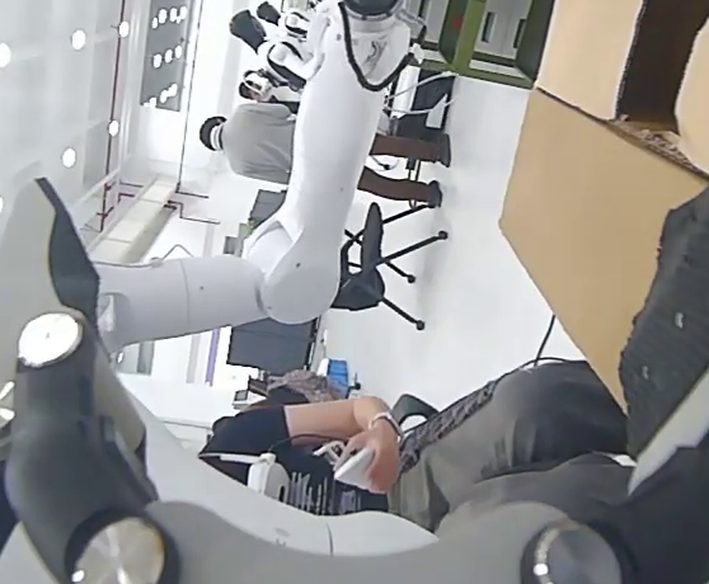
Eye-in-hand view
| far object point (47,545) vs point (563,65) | point (563,65) |
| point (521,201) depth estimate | 45.3 centimeters |
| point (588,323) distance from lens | 35.0 centimeters |
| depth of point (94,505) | 7.3 centimeters |
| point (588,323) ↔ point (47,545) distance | 32.2 centimeters |
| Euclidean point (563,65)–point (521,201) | 10.7 centimeters |
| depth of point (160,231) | 716.4 centimeters |
